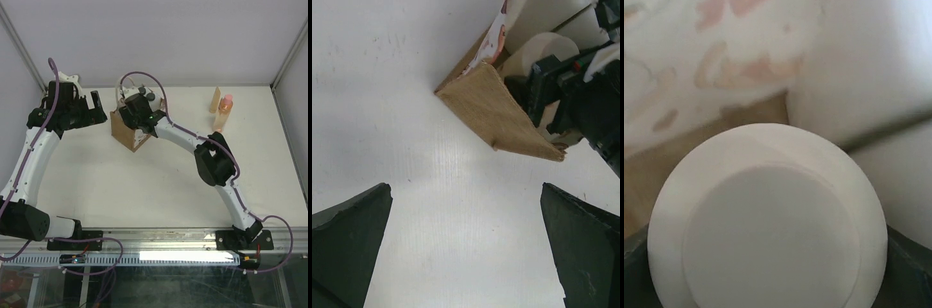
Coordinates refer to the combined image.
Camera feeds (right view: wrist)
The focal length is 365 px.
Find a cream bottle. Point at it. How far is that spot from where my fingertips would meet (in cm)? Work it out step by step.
Where the fingertips would meet: at (769, 218), depth ≈ 14.9 cm
Cream bottle: at (767, 258), depth ≈ 8.6 cm
Ahead = object depth − fingertip depth = 8.6 − 14.9 = -6.3 cm
Right of the fingertips ≈ 0.0 cm
Down from the fingertips ≈ 0.2 cm
Straight-line distance = √(ahead² + right² + down²) = √((-6.3)² + 0.0² + 0.2²) = 6.3 cm
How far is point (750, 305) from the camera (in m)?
0.086
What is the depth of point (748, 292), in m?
0.085
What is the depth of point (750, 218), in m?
0.085
